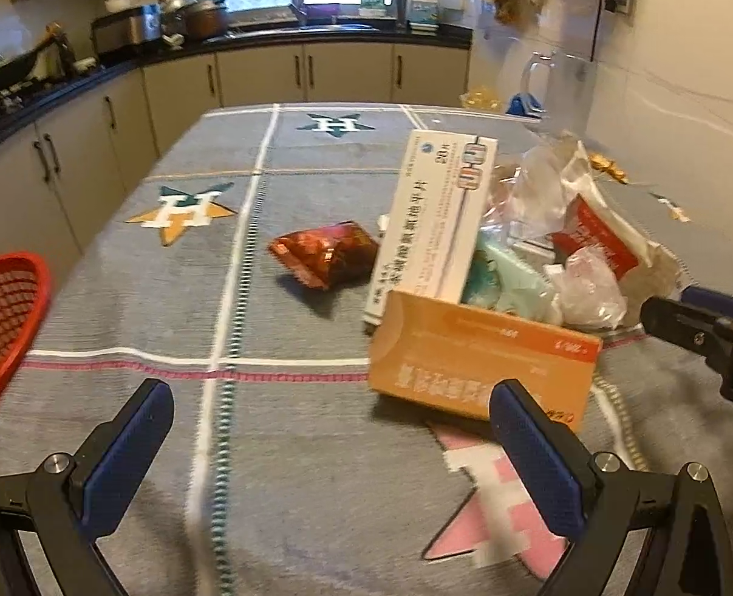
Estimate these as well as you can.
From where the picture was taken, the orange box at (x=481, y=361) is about 0.152 metres away.
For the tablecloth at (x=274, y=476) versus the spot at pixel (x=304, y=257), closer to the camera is the tablecloth at (x=274, y=476).
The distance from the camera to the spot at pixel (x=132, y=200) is 0.301 metres.
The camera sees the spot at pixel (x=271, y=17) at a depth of 1.546 metres.
